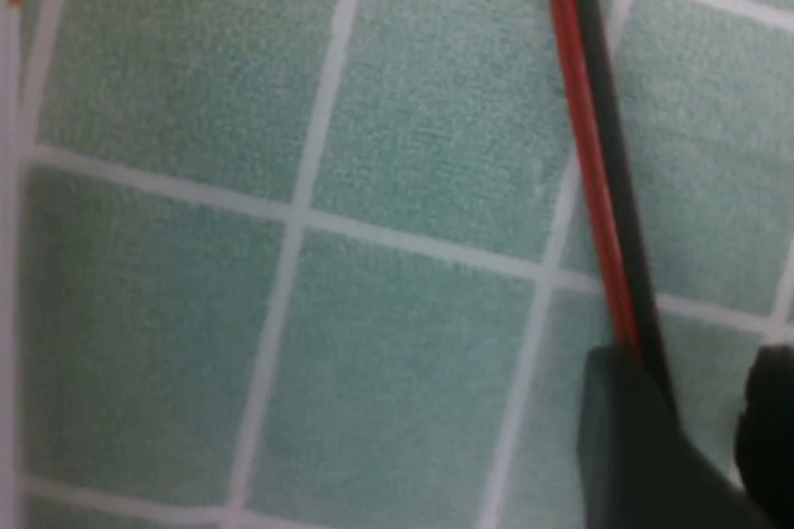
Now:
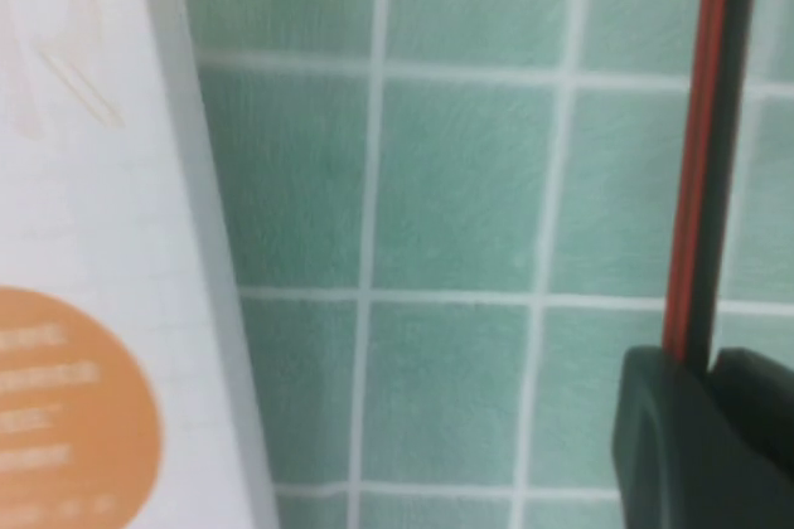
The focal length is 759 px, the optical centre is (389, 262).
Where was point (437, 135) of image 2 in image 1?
[414, 308]
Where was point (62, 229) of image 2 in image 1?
out of view
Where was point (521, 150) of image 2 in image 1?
[521, 347]
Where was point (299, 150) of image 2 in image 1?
[218, 295]
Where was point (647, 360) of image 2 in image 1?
on the gripper
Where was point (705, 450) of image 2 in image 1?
on the gripper
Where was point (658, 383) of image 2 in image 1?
on the gripper
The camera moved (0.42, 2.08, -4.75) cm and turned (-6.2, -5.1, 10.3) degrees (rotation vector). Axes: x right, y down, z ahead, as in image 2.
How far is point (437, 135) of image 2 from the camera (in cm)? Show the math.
Match in image 1: (414, 308)
Lens distortion: small
Without the rotation = (414, 308) rotated by (6.2, 5.1, -10.3) degrees = (482, 215)
Parallax in y = 215 - 135 = 80 px
Pixels from centre = 215 - 262 = -47 px
Depth = (focal length * move down - pixels from centre * move ahead) / parallax = (759 * 2.08 - (-47) * (-4.75)) / 80 = (1578.72 - 223.25) / 80 = 1355.47 / 80 = 16.9 cm
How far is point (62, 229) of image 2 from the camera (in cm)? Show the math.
Match in image 1: out of view, so can't triangulate
Estimated depth ≈ 12.7 cm
